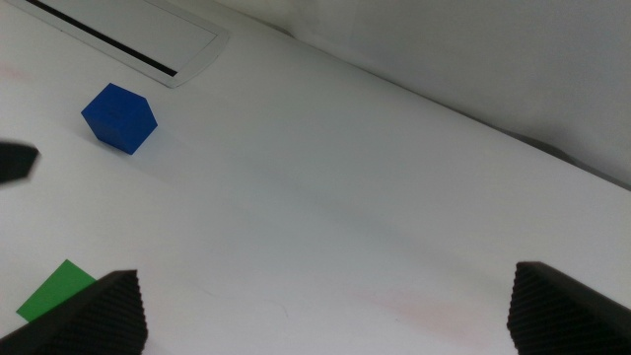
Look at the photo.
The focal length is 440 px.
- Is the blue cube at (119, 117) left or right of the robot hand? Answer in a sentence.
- Compared with the jaws, the blue cube at (119, 117) is off to the left.
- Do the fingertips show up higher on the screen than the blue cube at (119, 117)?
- No.
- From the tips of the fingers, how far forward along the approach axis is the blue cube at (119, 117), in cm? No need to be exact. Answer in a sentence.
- The axial distance from the jaws to the blue cube at (119, 117) is 38 cm.
